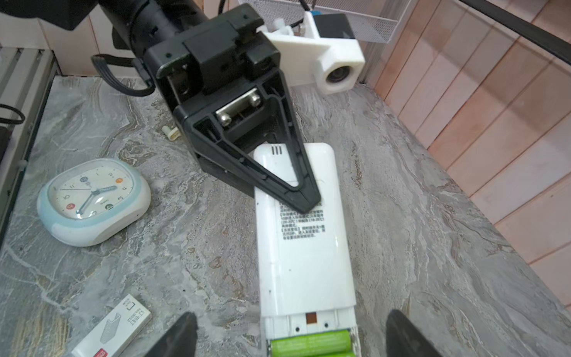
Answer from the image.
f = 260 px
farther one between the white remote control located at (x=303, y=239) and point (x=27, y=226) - Point (x=27, y=226).
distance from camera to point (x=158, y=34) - 6.3 inches.
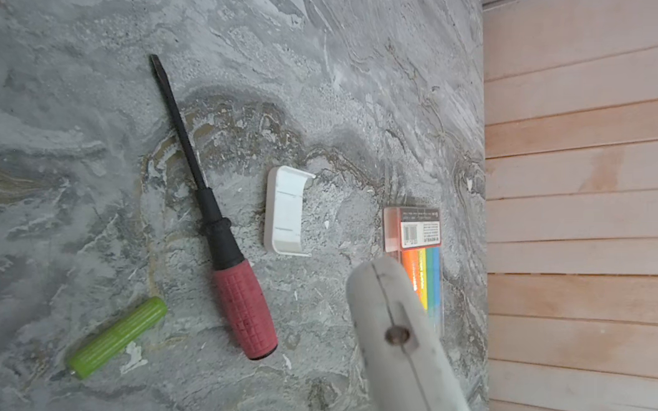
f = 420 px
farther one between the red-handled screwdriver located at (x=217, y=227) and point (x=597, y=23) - Point (x=597, y=23).
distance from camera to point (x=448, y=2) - 21.1 inches.
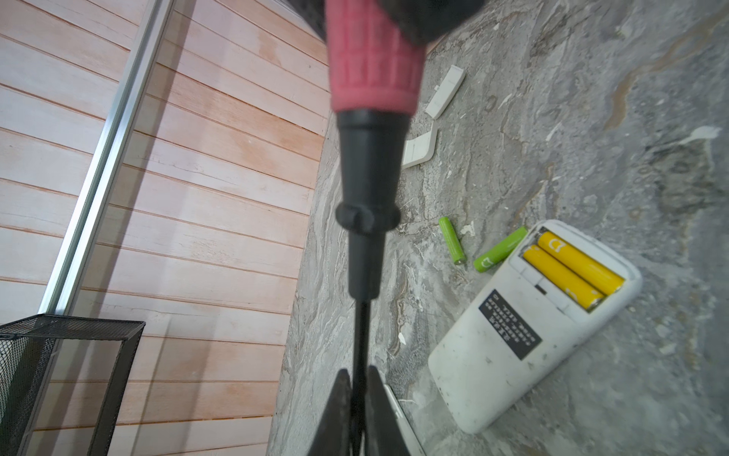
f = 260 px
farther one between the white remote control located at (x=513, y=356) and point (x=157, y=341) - Point (x=157, y=341).
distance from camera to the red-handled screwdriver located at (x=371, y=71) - 1.9 inches.
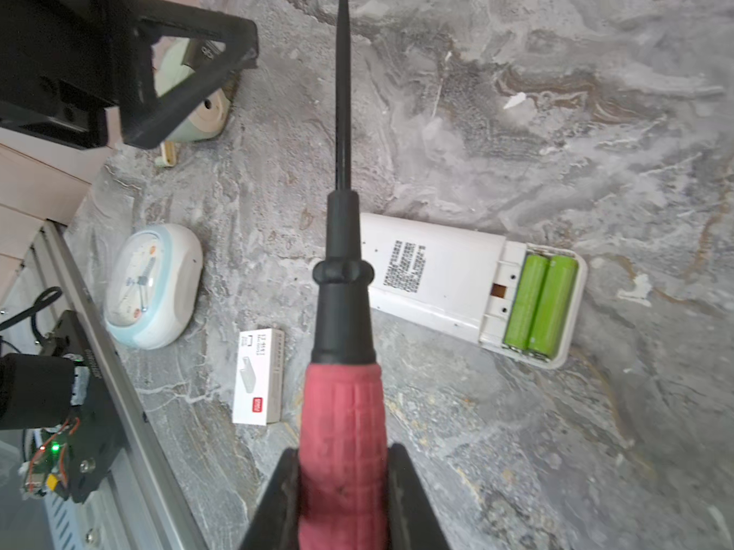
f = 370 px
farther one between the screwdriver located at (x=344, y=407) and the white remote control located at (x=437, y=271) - The white remote control.
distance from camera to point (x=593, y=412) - 6.7 inches.
